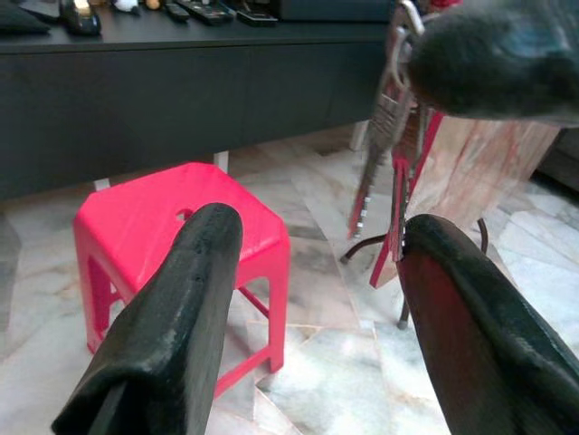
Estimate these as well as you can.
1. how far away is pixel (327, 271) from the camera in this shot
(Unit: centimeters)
117.7 centimeters.
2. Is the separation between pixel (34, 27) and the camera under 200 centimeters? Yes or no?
Yes.
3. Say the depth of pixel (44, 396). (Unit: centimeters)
79.0 centimeters.
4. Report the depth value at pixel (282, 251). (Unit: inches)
25.1 inches.
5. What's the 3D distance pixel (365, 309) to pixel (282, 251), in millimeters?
553 millimeters.
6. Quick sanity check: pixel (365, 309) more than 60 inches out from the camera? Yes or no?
No.
